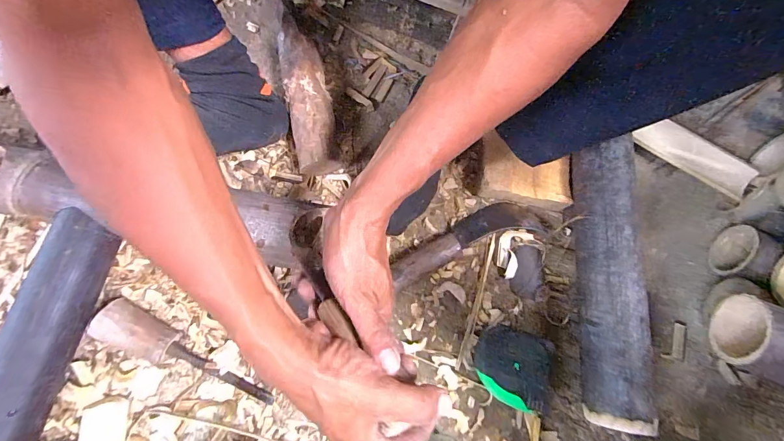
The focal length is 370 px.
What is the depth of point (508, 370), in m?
0.407
